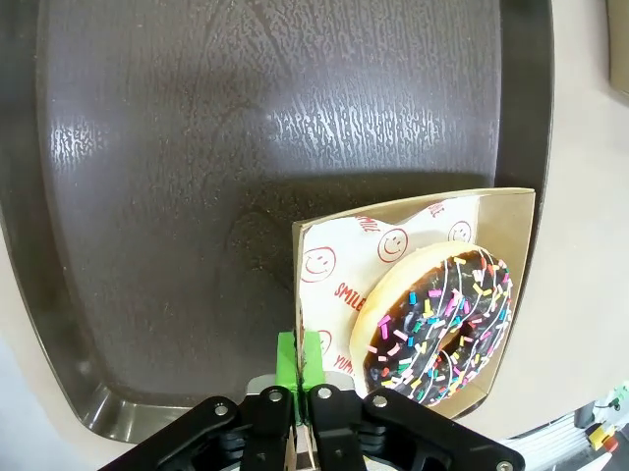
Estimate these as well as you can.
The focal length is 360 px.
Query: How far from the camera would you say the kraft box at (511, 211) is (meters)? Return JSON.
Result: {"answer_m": 0.170}
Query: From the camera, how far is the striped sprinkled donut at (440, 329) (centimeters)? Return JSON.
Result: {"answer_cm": 16.0}
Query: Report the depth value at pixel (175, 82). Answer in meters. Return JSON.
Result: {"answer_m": 0.151}
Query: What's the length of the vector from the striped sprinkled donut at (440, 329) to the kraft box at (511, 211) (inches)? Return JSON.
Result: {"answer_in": 2.9}
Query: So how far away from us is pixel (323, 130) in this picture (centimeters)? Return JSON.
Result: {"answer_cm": 16.8}
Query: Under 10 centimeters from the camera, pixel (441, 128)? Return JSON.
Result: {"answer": false}
